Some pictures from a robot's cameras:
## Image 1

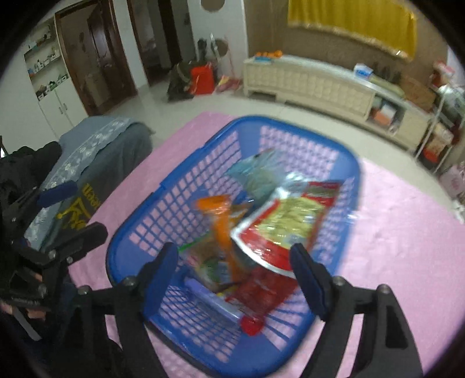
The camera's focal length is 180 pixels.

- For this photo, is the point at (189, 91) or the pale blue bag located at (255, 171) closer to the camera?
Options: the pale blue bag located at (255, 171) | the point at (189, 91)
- the pale blue bag located at (255, 171)
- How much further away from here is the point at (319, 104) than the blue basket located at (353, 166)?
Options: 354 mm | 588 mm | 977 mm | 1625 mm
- 977 mm
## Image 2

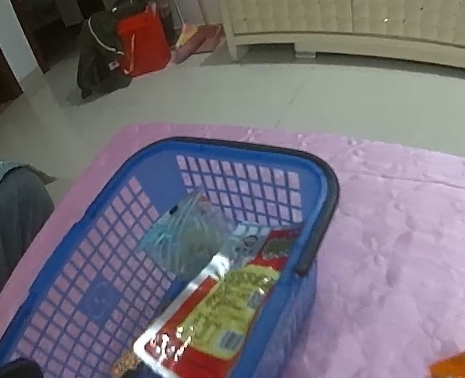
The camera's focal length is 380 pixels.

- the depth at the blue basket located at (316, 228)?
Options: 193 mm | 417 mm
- 193 mm
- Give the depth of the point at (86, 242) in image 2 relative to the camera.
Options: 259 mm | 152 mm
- 259 mm
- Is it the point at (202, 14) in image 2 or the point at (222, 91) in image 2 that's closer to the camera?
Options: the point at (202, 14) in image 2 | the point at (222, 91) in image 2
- the point at (222, 91) in image 2
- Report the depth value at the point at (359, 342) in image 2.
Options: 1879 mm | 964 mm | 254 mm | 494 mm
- 254 mm
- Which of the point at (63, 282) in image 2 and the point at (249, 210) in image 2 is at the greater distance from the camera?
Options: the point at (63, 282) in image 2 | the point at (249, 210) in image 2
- the point at (249, 210) in image 2
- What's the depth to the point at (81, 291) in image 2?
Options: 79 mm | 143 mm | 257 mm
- 257 mm
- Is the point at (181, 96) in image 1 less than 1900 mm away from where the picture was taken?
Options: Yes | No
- Yes
